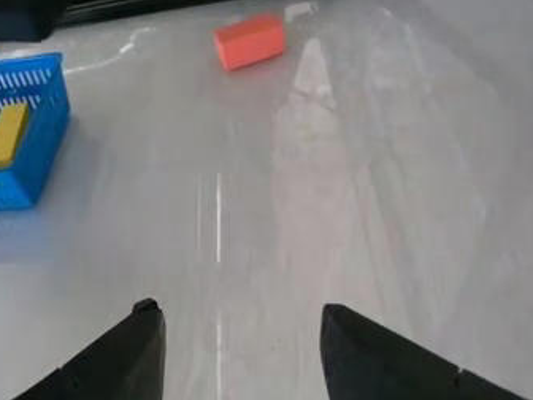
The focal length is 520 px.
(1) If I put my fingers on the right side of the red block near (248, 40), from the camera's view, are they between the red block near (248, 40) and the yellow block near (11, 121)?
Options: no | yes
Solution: no
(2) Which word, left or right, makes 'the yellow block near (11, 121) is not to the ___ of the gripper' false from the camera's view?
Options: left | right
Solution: left
